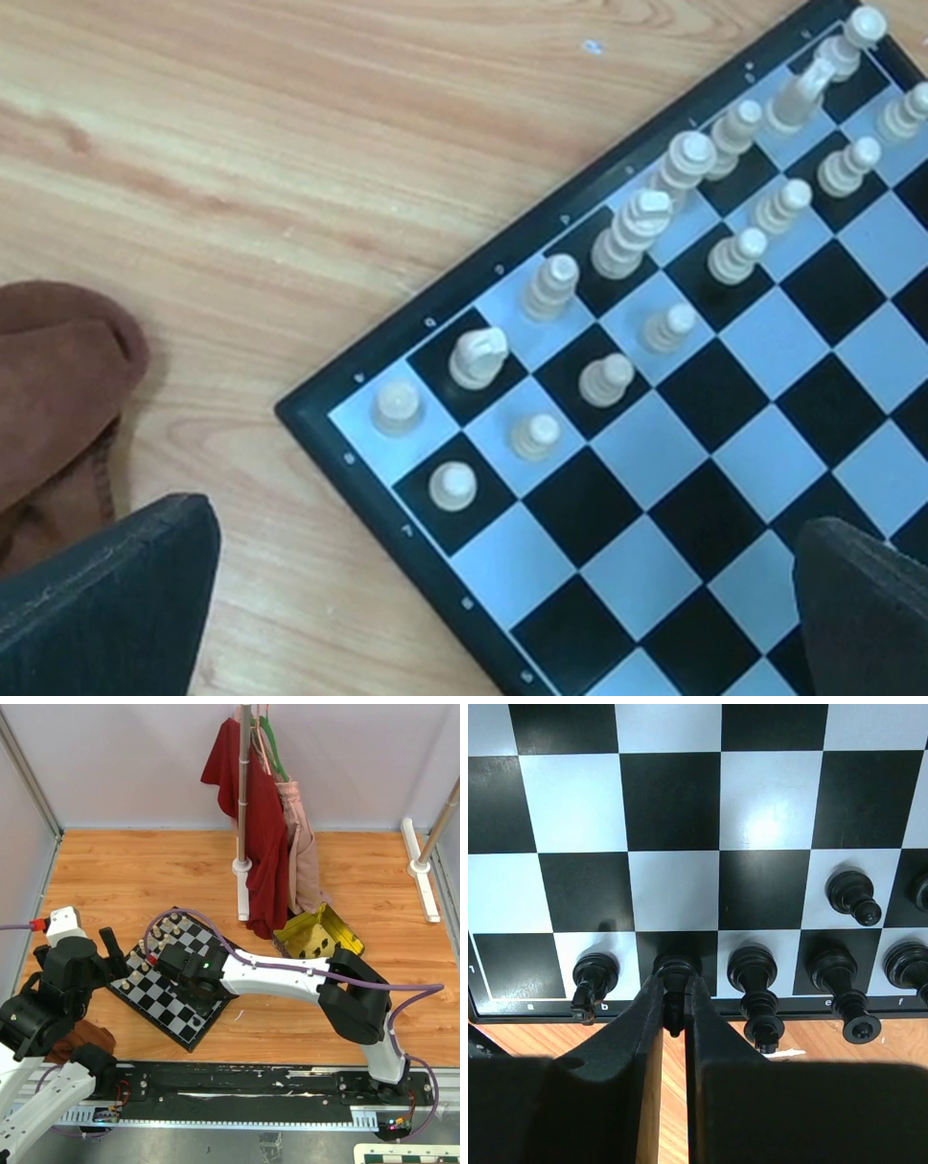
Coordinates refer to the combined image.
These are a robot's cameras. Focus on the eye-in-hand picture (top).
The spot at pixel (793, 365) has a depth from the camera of 0.37 metres.
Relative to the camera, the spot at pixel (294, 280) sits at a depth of 0.37 metres.
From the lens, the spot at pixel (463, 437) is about 0.35 metres away.
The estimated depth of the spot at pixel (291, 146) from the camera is 0.38 metres.
